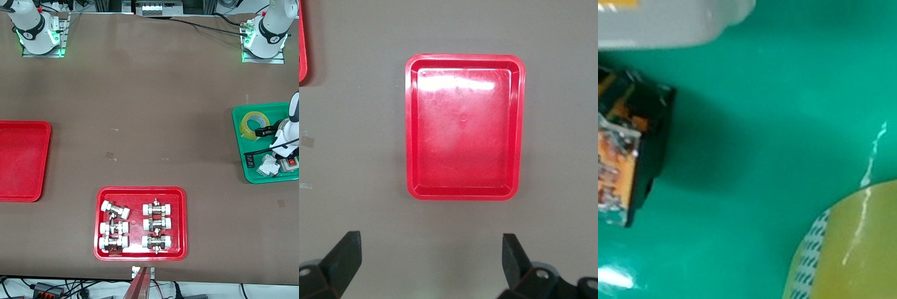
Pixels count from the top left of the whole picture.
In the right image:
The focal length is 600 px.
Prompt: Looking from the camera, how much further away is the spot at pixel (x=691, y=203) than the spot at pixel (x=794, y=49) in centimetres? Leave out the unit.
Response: 4.0

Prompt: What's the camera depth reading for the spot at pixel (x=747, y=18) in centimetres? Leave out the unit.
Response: 16.0

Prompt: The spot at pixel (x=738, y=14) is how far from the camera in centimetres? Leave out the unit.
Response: 12.3

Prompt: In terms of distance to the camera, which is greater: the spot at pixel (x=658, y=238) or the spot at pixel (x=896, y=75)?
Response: spot at pixel (x=658, y=238)

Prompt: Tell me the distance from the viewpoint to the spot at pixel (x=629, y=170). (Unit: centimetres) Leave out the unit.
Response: 16.6

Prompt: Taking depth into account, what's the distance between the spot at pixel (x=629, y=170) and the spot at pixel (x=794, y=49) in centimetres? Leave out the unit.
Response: 5.5

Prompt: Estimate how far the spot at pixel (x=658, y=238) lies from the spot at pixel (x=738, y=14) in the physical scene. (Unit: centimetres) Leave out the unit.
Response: 11.1

